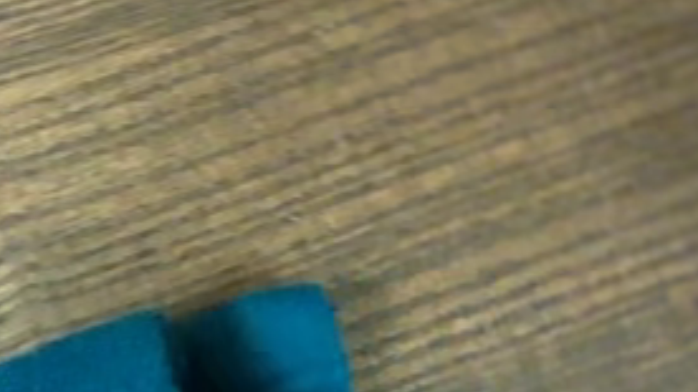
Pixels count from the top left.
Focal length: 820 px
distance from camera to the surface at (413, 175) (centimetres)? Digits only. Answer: 11.4
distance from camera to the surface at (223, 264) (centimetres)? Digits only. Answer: 10.6
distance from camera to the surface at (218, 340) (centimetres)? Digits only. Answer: 9.7
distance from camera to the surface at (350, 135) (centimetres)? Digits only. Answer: 11.4
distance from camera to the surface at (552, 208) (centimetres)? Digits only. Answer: 11.7
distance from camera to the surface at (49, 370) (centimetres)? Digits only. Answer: 9.2
